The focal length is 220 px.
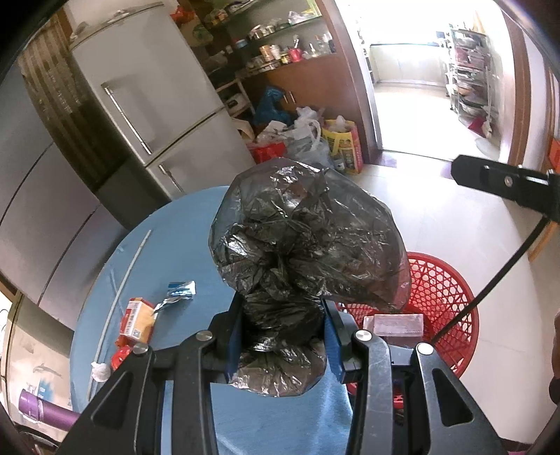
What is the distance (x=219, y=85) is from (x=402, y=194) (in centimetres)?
141.5

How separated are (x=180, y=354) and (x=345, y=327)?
66mm

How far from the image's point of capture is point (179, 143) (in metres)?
0.817

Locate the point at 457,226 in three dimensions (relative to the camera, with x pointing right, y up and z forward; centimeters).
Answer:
(92.4, 6.7, 82.9)

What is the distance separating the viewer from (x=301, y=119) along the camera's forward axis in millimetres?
1230

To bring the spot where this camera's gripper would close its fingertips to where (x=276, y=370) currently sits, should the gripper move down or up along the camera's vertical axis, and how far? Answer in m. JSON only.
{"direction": "down", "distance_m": 0.028}

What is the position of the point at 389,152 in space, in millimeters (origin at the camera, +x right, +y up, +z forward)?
(841, 662, 1384)

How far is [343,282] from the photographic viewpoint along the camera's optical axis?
0.294 feet

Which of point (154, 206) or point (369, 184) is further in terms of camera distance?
point (154, 206)

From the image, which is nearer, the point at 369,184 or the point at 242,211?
the point at 242,211

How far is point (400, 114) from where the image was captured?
5.739ft

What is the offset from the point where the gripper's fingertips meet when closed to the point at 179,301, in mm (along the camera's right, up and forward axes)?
(-185, -81, 228)

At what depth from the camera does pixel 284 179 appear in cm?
9.8

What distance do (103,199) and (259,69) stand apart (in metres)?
1.393

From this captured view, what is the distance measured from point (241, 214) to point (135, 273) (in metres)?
0.547

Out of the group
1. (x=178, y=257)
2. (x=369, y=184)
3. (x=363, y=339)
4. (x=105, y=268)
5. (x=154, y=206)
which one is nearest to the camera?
(x=363, y=339)

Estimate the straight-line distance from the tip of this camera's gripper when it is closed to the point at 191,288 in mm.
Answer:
285

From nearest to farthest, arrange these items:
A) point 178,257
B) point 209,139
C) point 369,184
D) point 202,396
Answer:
1. point 202,396
2. point 178,257
3. point 209,139
4. point 369,184

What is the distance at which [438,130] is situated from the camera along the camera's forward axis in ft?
4.549

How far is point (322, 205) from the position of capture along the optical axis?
0.303ft

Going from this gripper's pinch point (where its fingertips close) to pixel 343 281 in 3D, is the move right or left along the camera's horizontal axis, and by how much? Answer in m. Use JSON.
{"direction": "right", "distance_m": 0.028}

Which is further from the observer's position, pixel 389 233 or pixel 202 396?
pixel 389 233

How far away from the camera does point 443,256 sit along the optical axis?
0.783 meters

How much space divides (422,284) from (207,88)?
114.0 centimetres

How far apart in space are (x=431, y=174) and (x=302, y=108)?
96.5 cm

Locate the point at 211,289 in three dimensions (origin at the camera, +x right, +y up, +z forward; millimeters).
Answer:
(-117, -86, 351)

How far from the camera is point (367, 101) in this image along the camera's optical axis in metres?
1.105
